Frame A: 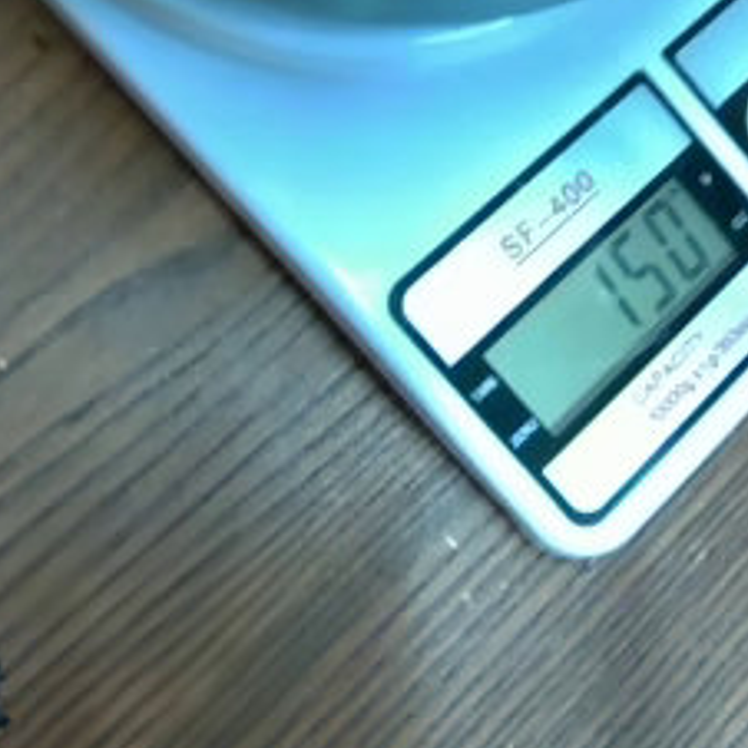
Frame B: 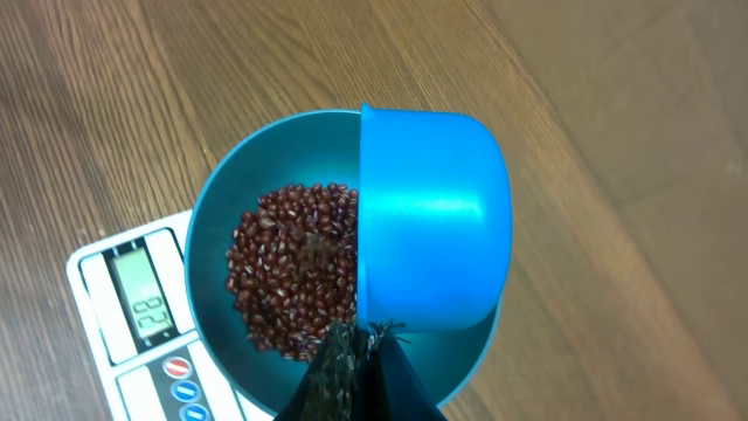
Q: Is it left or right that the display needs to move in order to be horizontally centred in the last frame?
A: right
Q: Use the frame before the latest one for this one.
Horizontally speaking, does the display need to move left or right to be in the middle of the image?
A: left
